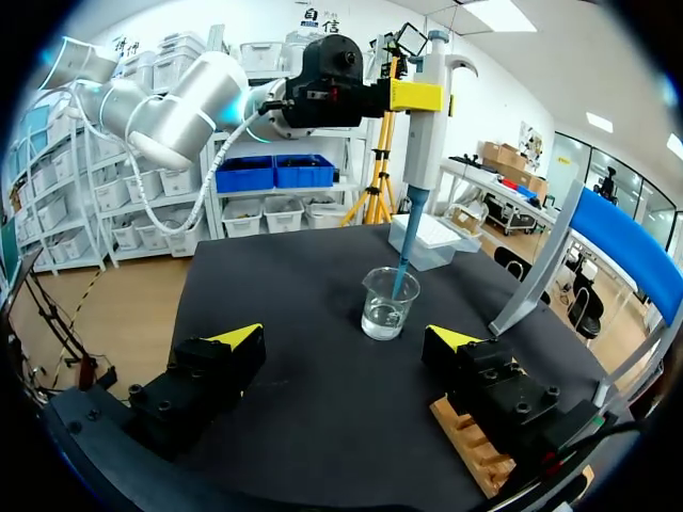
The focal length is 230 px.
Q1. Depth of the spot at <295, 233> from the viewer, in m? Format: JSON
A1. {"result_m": 0.518}

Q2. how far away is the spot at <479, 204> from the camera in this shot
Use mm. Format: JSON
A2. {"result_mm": 2595}

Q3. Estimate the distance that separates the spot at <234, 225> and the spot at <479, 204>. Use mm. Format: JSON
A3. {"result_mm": 2857}

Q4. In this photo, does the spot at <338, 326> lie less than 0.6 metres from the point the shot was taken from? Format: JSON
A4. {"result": true}

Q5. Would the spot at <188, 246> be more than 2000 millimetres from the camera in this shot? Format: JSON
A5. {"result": false}

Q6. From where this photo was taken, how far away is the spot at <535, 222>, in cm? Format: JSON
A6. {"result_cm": 270.8}

